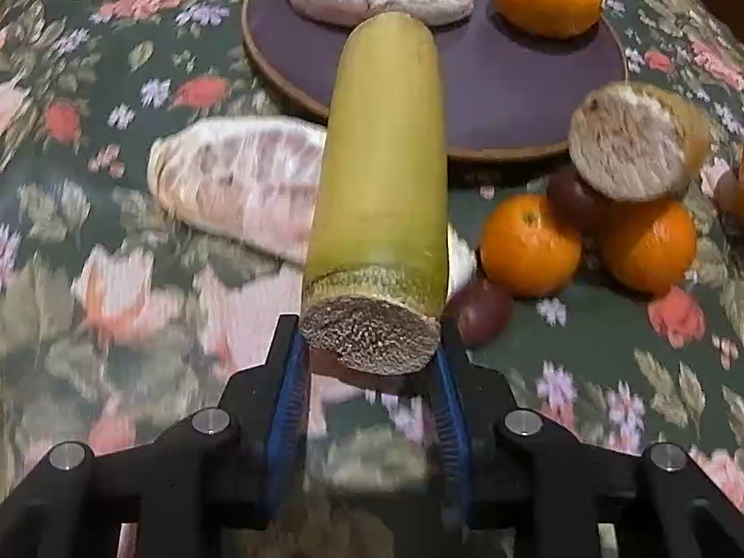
Compute the norm of the vector from the dark purple plate at [516, 88] to the yellow cylinder fruit at [375, 273].
Answer:
152 millimetres
Before I do anything, I need to know how wide the yellow cylinder fruit at [375, 273] is.
Answer:
31 millimetres
At what distance from the camera does the dark purple plate appear?
Answer:
216 millimetres
